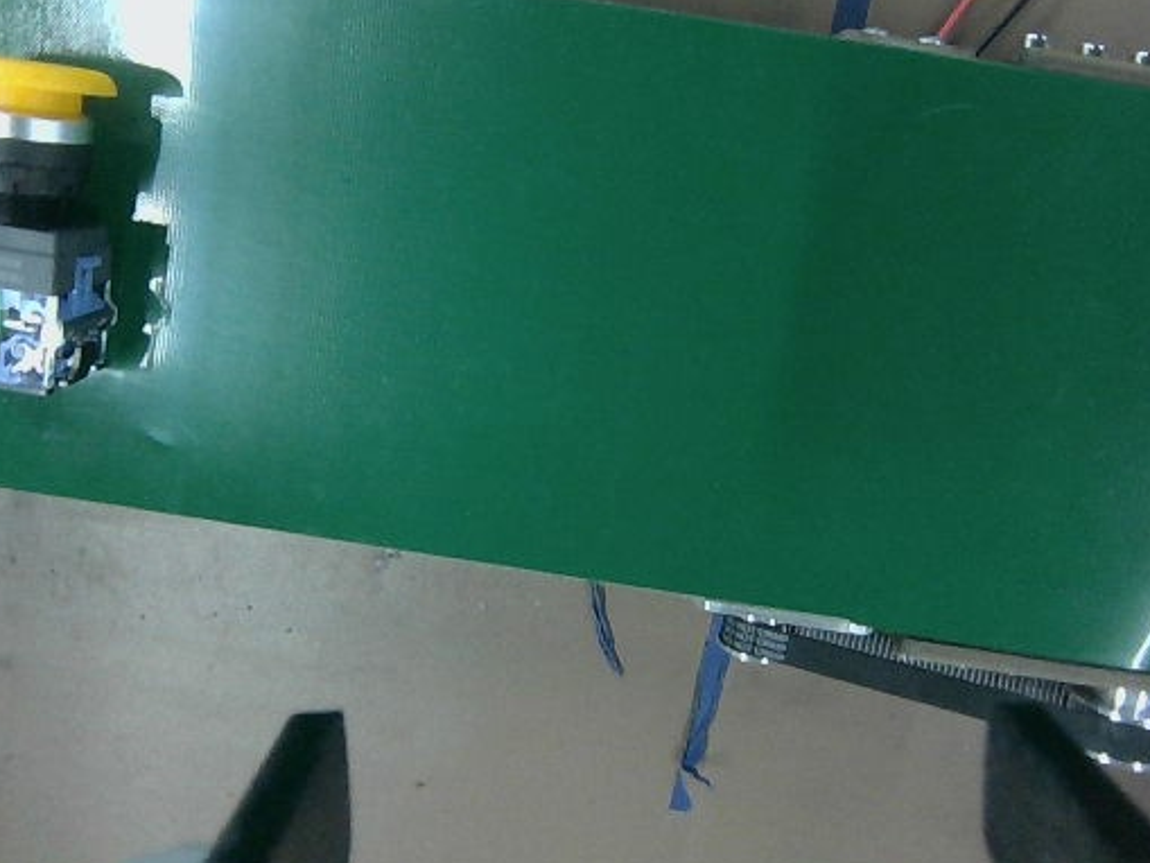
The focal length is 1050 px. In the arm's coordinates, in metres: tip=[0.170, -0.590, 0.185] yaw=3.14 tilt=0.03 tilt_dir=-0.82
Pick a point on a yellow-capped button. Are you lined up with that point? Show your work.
Yellow-capped button: at (23, 86)
Where the gripper would land: (639, 527)
Error right in the picture ≈ -0.147 m
Error up in the picture ≈ 0.117 m
Picture right, in the arm's axes = (cos(yaw), sin(yaw)) = (cos(3.14), sin(3.14)) = (-1.000, 0.002)
Picture up, in the arm's axes = (-sin(yaw), cos(yaw)) = (-0.002, -1.000)
Move = error right · picture right + error up · picture up = -0.147 · (-1.000, 0.002) + 0.117 · (-0.002, -1.000) = (0.147, -0.117) m
Target = tip + move = (0.170, -0.590) + (0.147, -0.117) = (0.317, -0.707) m
Distance to move = √(0.147² + (-0.117)²) = 0.188 m
Lined up (within 0.02 m)? 0.188 ≥ 0.02, so no
